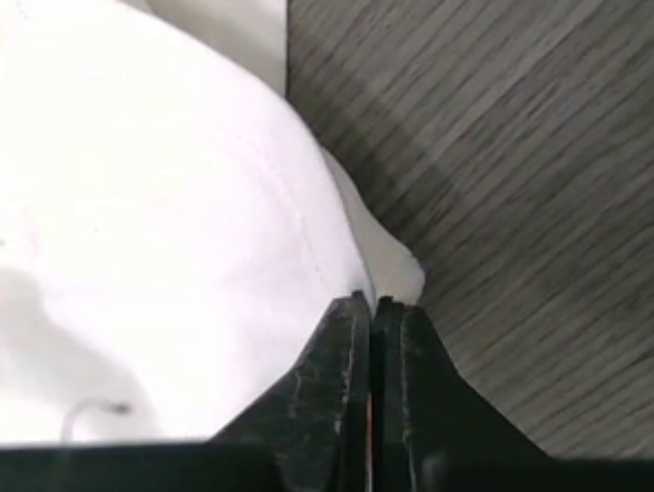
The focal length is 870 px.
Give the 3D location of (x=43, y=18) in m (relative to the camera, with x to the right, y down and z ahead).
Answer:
(-0.065, -0.052, 0.203)

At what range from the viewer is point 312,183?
0.171 metres

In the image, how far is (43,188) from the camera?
0.228m

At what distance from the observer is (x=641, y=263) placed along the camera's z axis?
0.145 meters

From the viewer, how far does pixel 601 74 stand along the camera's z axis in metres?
0.143

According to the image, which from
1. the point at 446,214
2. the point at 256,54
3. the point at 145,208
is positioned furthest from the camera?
the point at 145,208

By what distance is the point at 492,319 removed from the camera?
6.51 inches

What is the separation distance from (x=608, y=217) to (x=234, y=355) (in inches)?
3.72

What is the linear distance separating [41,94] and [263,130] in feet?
0.226

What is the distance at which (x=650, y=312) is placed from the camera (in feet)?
0.477

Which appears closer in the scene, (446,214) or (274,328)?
(446,214)

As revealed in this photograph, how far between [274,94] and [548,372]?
7.5cm

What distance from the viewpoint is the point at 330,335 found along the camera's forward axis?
0.413 feet

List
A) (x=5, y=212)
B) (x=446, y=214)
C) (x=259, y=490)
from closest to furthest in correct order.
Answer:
(x=259, y=490)
(x=446, y=214)
(x=5, y=212)

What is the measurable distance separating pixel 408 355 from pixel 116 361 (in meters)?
0.133

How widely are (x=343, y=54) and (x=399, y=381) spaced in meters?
0.090

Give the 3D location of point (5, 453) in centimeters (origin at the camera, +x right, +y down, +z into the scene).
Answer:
(-1.3, 0.8, 3.6)

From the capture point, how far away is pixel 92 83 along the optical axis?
0.205m

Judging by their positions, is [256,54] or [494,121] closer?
[494,121]

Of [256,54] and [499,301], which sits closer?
[499,301]

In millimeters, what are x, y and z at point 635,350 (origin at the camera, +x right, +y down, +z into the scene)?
(54, 18, 148)

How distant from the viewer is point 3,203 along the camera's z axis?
0.240 meters
